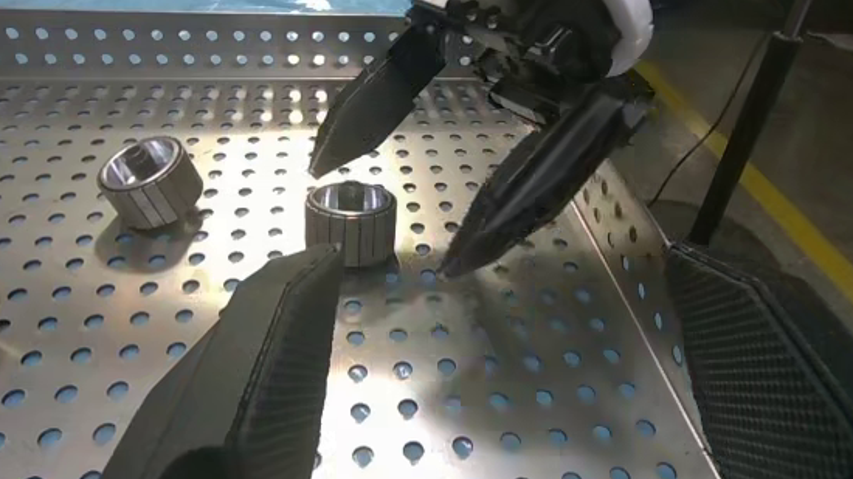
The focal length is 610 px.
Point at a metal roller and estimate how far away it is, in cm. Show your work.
Location: (351, 214)
Edges: (306, 224), (396, 224)
Apparent size = 396 - 306 = 90 px
Physical size ~ 3.4 cm
Depth = focal length * physical size / apparent size = 610 * 3.4 / 90 = 23.0 cm
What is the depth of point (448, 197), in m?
0.278
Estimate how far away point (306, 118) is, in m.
0.320
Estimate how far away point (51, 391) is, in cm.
18.2
